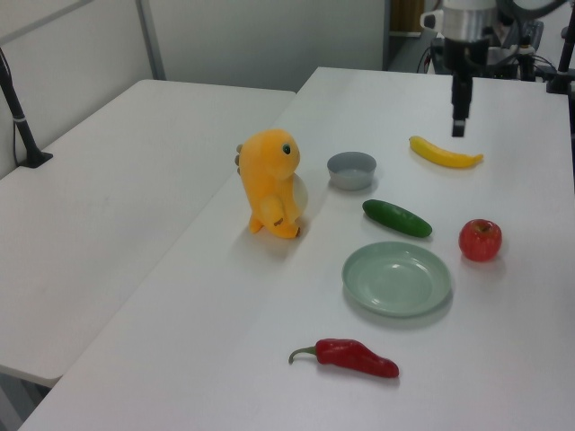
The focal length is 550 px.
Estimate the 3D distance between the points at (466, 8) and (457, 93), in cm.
13.5
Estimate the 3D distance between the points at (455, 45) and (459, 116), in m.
0.119
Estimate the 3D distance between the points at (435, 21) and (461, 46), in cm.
6.6
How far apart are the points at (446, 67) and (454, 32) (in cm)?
6.7
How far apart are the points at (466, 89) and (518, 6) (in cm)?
17.0
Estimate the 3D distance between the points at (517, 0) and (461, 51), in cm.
15.6
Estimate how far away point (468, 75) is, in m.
0.937
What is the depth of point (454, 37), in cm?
90.8
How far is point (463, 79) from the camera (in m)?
0.942
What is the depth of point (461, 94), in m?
0.926
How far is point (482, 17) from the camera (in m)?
0.879
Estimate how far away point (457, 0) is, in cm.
87.7
